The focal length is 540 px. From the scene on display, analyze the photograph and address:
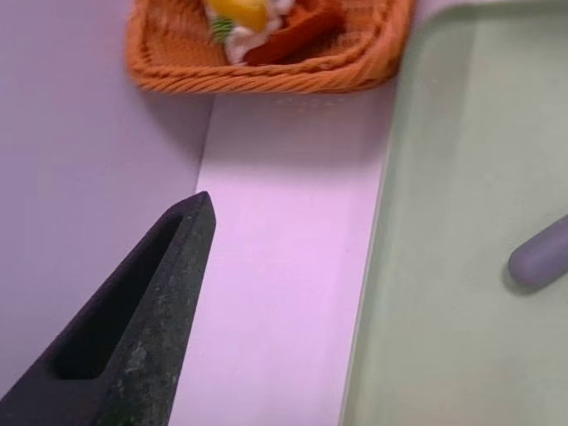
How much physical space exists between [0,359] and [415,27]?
0.314 metres

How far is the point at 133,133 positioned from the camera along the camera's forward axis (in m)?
0.384

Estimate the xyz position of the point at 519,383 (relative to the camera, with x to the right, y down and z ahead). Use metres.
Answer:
(0.125, 0.091, 0.269)

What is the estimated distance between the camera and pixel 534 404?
0.861 ft

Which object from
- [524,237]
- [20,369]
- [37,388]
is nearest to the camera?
[37,388]

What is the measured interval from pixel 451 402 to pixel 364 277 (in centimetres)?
8.9

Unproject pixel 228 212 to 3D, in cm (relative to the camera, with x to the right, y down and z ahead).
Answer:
(-3.9, 0.0, 41.7)

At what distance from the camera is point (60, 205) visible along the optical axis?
350 millimetres

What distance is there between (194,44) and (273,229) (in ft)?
0.459

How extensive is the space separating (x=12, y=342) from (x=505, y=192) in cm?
29.7

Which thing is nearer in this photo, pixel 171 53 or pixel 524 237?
pixel 524 237

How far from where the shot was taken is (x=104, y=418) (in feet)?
0.237

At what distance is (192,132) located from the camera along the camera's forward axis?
1.387 feet

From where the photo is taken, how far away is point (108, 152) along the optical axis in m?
0.372

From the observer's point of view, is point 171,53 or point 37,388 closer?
point 37,388

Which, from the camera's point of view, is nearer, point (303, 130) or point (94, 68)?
point (94, 68)

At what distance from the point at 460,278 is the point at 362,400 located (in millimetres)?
95

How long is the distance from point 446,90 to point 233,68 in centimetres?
12.9

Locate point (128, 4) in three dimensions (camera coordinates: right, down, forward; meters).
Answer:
(-0.100, -0.136, 0.374)

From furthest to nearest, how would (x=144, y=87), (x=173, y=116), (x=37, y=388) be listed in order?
(x=173, y=116), (x=144, y=87), (x=37, y=388)

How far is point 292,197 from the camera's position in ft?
1.263

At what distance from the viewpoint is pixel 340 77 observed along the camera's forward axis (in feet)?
0.925

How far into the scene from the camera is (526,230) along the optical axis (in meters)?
0.281
